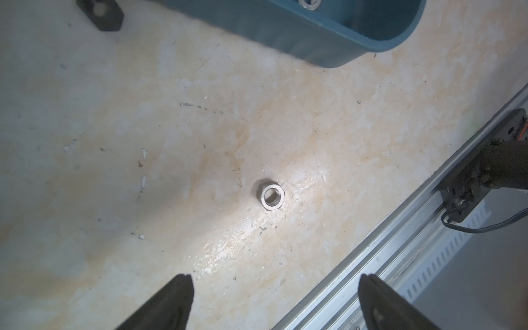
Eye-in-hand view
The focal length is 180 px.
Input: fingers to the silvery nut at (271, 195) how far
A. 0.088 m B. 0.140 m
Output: A. 0.088 m
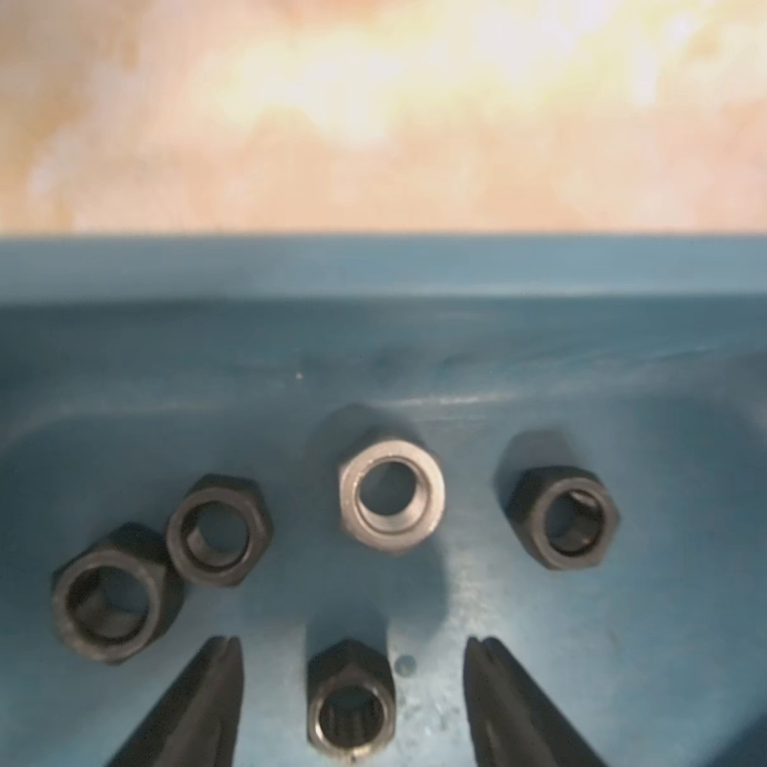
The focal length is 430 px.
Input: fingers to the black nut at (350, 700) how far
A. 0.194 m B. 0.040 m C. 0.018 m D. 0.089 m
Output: C. 0.018 m
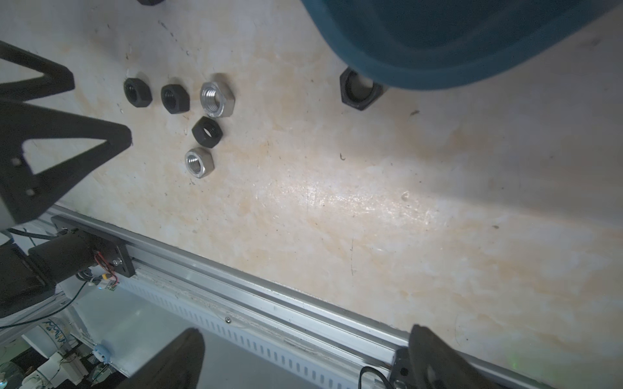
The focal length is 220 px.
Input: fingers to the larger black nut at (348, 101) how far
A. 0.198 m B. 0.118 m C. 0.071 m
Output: B. 0.118 m
